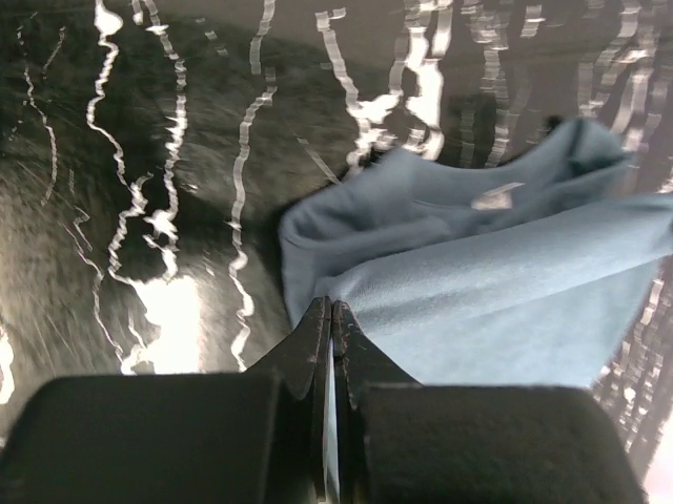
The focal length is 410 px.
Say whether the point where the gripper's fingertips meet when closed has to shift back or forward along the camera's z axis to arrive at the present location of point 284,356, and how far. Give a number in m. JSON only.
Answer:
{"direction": "back", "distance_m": 0.060}

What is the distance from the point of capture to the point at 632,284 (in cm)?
26.1

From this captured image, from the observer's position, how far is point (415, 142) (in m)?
0.210

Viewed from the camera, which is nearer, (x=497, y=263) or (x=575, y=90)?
(x=497, y=263)

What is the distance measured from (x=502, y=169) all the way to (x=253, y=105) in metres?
0.151

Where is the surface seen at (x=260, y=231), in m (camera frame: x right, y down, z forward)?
(-0.034, -0.011, 0.182)

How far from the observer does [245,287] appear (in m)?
0.186

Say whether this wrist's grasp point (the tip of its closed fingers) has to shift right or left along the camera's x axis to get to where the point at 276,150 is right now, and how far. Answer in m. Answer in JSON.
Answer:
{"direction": "left", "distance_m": 0.024}

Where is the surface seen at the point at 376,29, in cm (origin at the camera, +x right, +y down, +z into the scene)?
(1.7, -10.1, 18.1)

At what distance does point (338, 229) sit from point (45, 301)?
12.0cm

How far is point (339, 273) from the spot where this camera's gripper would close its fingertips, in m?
0.041

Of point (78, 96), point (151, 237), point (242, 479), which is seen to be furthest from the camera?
point (151, 237)

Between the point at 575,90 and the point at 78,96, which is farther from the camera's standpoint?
the point at 575,90

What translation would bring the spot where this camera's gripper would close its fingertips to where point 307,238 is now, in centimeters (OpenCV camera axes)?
(-1.2, -2.7, 3.8)

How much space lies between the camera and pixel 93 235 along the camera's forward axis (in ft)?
0.487

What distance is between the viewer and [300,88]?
0.562 feet

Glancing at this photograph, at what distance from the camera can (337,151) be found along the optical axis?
189 millimetres

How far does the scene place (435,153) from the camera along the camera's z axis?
0.220 m

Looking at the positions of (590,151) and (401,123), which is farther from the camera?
(590,151)

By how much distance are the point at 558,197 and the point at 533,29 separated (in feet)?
0.323

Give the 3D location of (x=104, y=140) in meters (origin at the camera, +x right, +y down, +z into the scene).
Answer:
(-0.081, -0.040, 0.141)

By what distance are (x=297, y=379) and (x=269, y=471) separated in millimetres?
40

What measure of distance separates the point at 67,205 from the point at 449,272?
0.149 m

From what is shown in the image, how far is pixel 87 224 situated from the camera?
0.480 ft

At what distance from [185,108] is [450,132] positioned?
137mm

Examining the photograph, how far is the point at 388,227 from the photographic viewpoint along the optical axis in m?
0.203

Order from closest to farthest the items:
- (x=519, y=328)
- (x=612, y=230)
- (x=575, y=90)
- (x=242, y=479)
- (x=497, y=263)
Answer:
1. (x=242, y=479)
2. (x=497, y=263)
3. (x=612, y=230)
4. (x=519, y=328)
5. (x=575, y=90)
